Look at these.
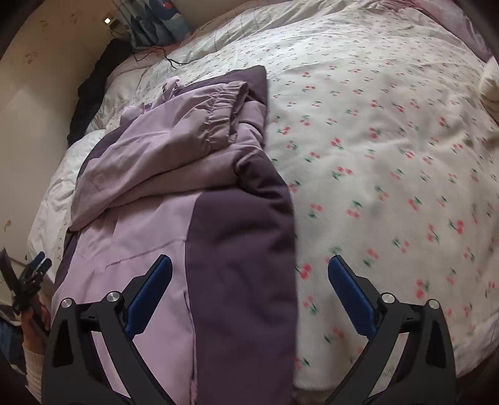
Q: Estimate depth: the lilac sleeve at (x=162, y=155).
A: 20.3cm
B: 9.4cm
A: A
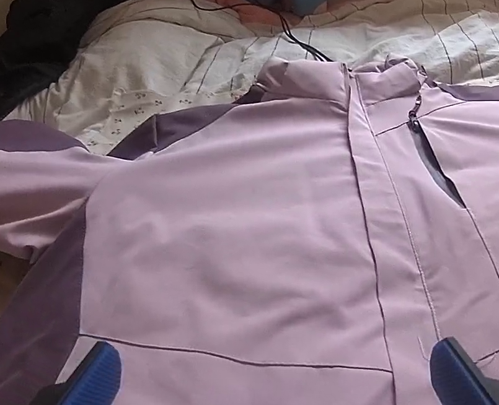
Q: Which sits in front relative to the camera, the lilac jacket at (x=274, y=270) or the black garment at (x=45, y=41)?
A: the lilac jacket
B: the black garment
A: A
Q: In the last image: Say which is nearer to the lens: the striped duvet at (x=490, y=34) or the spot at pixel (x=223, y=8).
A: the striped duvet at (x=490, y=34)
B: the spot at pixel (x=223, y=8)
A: A
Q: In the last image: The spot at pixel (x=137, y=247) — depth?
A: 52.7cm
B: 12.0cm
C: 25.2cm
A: C
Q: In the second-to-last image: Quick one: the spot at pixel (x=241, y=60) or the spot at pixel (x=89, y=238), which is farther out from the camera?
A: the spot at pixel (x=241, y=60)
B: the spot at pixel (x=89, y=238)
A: A
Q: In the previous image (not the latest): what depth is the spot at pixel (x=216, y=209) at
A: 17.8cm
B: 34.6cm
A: A
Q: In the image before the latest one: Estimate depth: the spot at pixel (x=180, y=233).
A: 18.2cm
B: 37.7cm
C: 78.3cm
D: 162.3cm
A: A
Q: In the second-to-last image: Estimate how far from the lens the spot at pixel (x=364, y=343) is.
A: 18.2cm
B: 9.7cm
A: B
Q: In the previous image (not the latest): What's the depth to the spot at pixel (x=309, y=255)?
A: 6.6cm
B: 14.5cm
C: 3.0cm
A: B
